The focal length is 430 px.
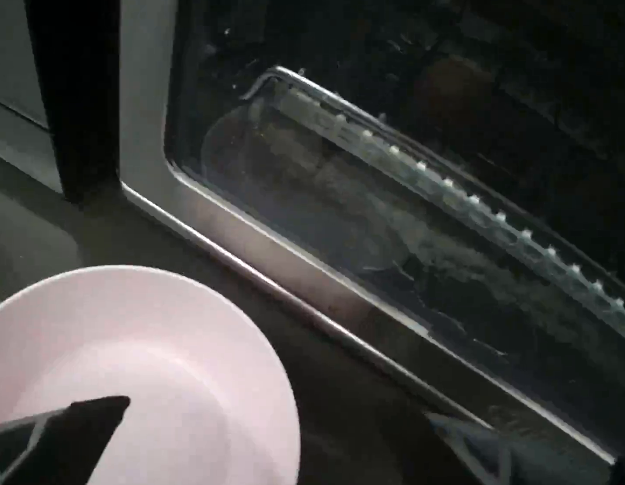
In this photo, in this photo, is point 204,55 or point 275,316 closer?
point 204,55

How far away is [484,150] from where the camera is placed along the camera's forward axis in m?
0.099

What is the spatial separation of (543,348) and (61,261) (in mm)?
199

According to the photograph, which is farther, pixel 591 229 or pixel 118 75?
pixel 118 75

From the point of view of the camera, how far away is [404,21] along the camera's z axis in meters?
0.088

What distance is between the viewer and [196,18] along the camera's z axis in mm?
105

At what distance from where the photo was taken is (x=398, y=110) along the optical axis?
102mm

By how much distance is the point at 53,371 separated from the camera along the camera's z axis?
0.489ft

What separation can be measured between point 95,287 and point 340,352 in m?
0.120

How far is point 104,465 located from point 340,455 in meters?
0.101

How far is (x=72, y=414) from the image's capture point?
0.085m

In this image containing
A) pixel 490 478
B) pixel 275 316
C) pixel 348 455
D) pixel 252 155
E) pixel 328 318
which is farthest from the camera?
pixel 275 316

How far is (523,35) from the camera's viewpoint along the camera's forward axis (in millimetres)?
81

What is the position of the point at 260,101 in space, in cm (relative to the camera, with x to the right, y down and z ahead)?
(-1.3, -3.8, 11.5)

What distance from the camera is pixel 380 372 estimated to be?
211 mm

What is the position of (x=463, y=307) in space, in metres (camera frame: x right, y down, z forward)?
(0.046, 0.019, 0.131)

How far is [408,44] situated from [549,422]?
0.407 feet
